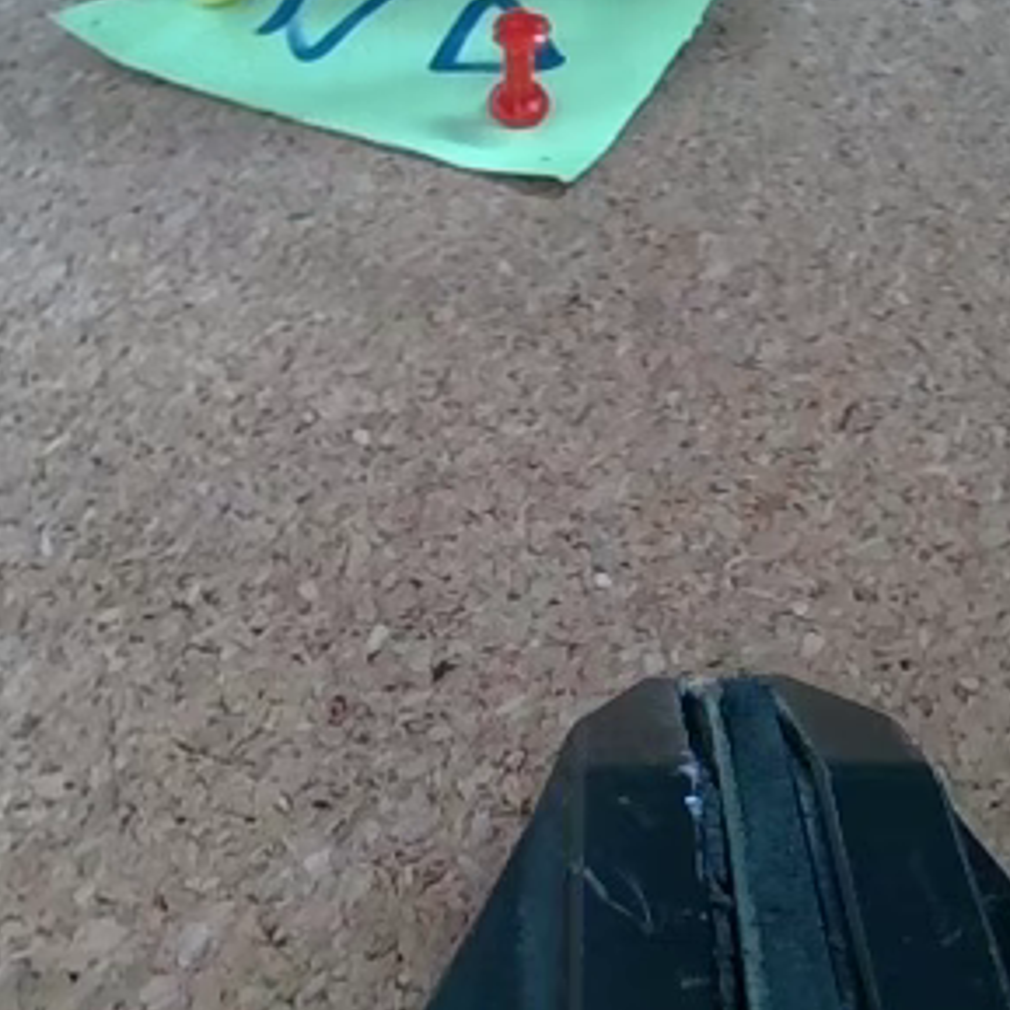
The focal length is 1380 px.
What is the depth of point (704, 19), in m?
0.183
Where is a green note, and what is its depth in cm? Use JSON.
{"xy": [354, 36], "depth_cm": 18.5}
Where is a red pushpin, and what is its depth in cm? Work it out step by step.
Location: (515, 99)
Endpoints: (520, 8), (520, 127)
Apparent span = 127 - 8 = 119 px
Actual span ~ 1.4 cm
Distance = focal length * actual span / apparent span = 1380 * 1.4 / 119 = 16.2 cm
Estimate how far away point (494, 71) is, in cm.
17.8
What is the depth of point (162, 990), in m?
0.100
